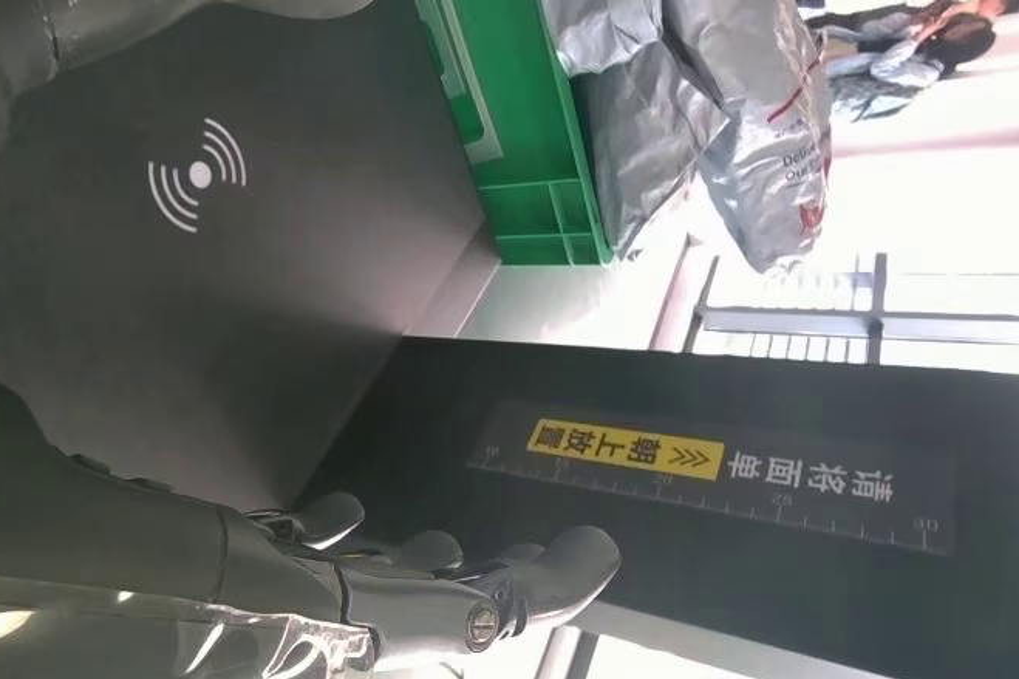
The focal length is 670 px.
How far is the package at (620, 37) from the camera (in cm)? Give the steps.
Actual size: about 6.1 cm
Endpoints: (551, 37), (659, 37)
Apparent size = 659 - 551 = 108 px
Distance from the camera = focal length * actual size / apparent size = 670 * 6.1 / 108 = 37.8 cm
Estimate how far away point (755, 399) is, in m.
0.30
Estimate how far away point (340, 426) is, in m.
0.38
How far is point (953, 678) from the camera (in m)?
0.21
